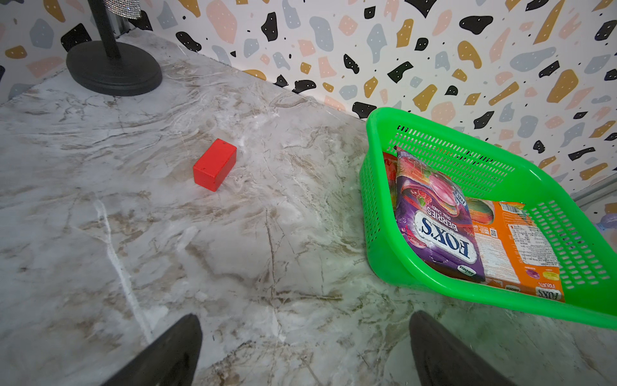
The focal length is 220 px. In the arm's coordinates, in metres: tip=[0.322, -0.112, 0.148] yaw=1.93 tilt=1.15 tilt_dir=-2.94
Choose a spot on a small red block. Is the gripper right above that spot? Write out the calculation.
Small red block: at (214, 164)
Going straight down, the gripper lands at: (256, 352)
Error right in the image ≈ -0.077 m
Error up in the image ≈ 0.172 m
Image right, in the arm's axes = (cos(yaw), sin(yaw)) = (cos(1.93), sin(1.93)) = (-0.352, 0.936)
Image up, in the arm's axes = (-sin(yaw), cos(yaw)) = (-0.936, -0.352)
Move = error right × image right + error up × image up = -0.077 × (-0.352, 0.936) + 0.172 × (-0.936, -0.352) = (-0.134, -0.133) m
Goal = tip + move = (0.322, -0.112) + (-0.134, -0.133) = (0.188, -0.245) m
Distance to move = √((-0.134)² + (-0.133)²) = 0.189 m
Lined up (within 0.02 m)? 0.189 ≥ 0.02, so no
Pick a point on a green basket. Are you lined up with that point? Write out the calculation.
Green basket: at (467, 144)
Going straight down, the gripper lands at: (256, 352)
Error right in the image ≈ 0.291 m
Error up in the image ≈ 0.265 m
Image right, in the arm's axes = (cos(yaw), sin(yaw)) = (cos(1.93), sin(1.93)) = (-0.352, 0.936)
Image up, in the arm's axes = (-sin(yaw), cos(yaw)) = (-0.936, -0.352)
Move = error right × image right + error up × image up = 0.291 × (-0.352, 0.936) + 0.265 × (-0.936, -0.352) = (-0.350, 0.179) m
Goal = tip + move = (0.322, -0.112) + (-0.350, 0.179) = (-0.028, 0.067) m
Distance to move = √((-0.350)² + 0.179²) = 0.393 m
Lined up (within 0.02 m)? 0.393 ≥ 0.02, so no
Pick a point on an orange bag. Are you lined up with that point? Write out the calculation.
Orange bag: at (520, 247)
Going straight down, the gripper lands at: (256, 352)
Error right in the image ≈ 0.343 m
Error up in the image ≈ 0.118 m
Image right, in the arm's axes = (cos(yaw), sin(yaw)) = (cos(1.93), sin(1.93)) = (-0.352, 0.936)
Image up, in the arm's axes = (-sin(yaw), cos(yaw)) = (-0.936, -0.352)
Move = error right × image right + error up × image up = 0.343 × (-0.352, 0.936) + 0.118 × (-0.936, -0.352) = (-0.231, 0.280) m
Goal = tip + move = (0.322, -0.112) + (-0.231, 0.280) = (0.091, 0.168) m
Distance to move = √((-0.231)² + 0.280²) = 0.363 m
Lined up (within 0.02 m)? 0.363 ≥ 0.02, so no
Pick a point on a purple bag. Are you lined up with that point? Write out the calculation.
Purple bag: at (433, 213)
Going straight down, the gripper lands at: (256, 352)
Error right in the image ≈ 0.182 m
Error up in the image ≈ 0.128 m
Image right, in the arm's axes = (cos(yaw), sin(yaw)) = (cos(1.93), sin(1.93)) = (-0.352, 0.936)
Image up, in the arm's axes = (-sin(yaw), cos(yaw)) = (-0.936, -0.352)
Move = error right × image right + error up × image up = 0.182 × (-0.352, 0.936) + 0.128 × (-0.936, -0.352) = (-0.184, 0.125) m
Goal = tip + move = (0.322, -0.112) + (-0.184, 0.125) = (0.138, 0.013) m
Distance to move = √((-0.184)² + 0.125²) = 0.222 m
Lined up (within 0.02 m)? 0.222 ≥ 0.02, so no
